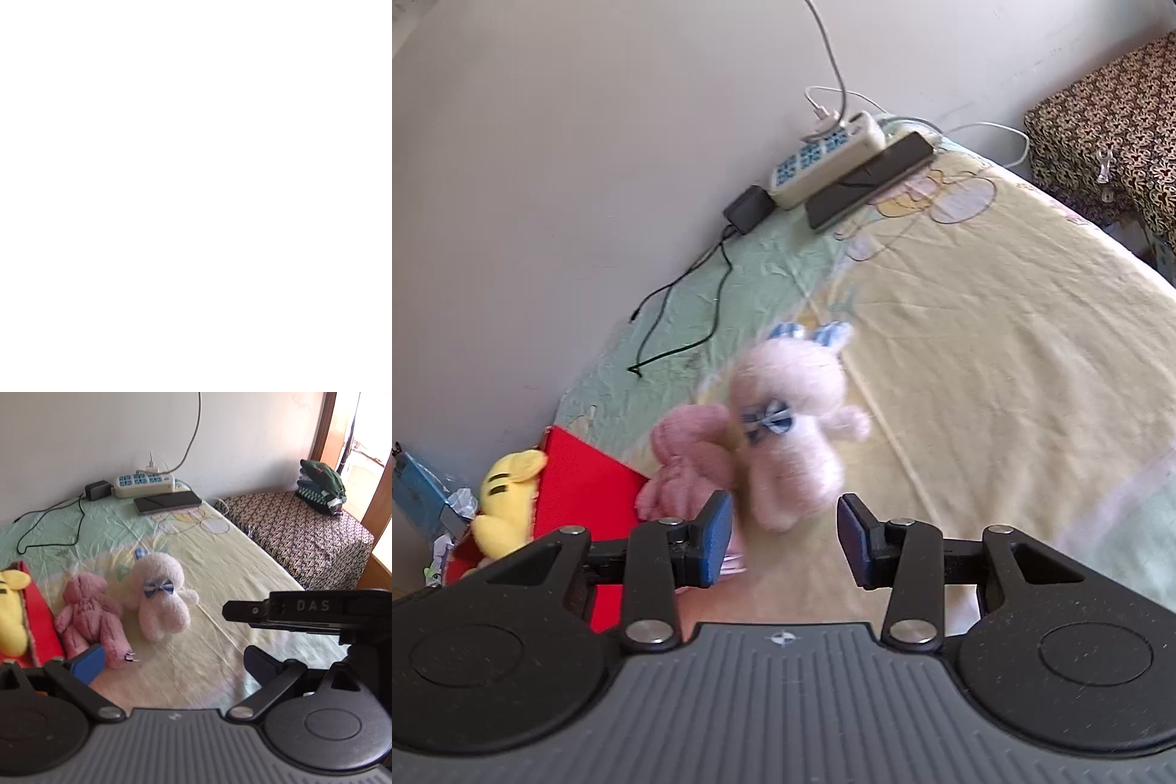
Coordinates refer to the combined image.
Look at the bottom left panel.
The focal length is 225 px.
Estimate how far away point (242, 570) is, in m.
0.402
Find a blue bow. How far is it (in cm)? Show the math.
Position in the image: (152, 588)
Edge pixels: (143, 589), (173, 588)
Size in the image = √((173 − 143)² + (589 − 588)²) = 30 px
Actual size ≈ 4.0 cm
Distance from the camera = focal length × actual size ÷ size in the image = 225 × 4.0 ÷ 30 = 30.0 cm
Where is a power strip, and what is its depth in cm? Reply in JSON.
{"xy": [144, 483], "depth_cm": 55.7}
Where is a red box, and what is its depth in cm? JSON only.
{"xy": [40, 627], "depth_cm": 20.0}
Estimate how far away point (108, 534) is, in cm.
45.8
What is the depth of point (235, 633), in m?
0.318
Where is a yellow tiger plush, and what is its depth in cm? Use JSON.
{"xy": [1, 609], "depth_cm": 14.5}
